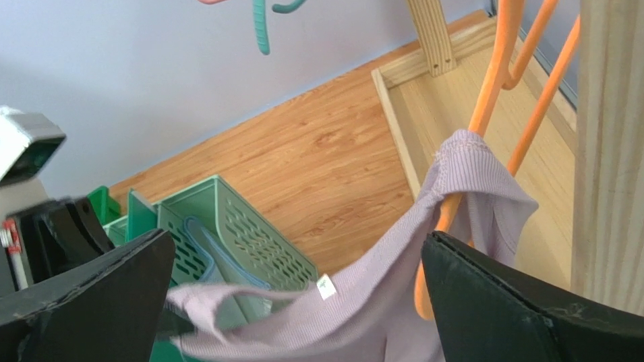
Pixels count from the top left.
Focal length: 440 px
[request] Range to the spot at pixel (599, 218)?
[reply] Around 0.198 m
[request] What depth would a depth sensor at the camera report for the spot at pixel (427, 105)?
[reply] Around 0.769 m
[request] What's the distance to the spot at pixel (544, 65) from the camera position?
[reply] Around 0.689 m
[request] what's the real distance the spot at pixel (427, 105) to the spot at pixel (562, 187)
[reply] Around 0.260 m
[request] Which is more close to camera, the spot at pixel (562, 187) or the spot at pixel (152, 190)?
[reply] The spot at pixel (562, 187)
[request] Estimate depth: the spot at pixel (271, 215).
[reply] Around 0.790 m
[request] Compute the norm of the vector from the spot at pixel (271, 215) to the spot at pixel (544, 65).
[reply] Around 0.507 m
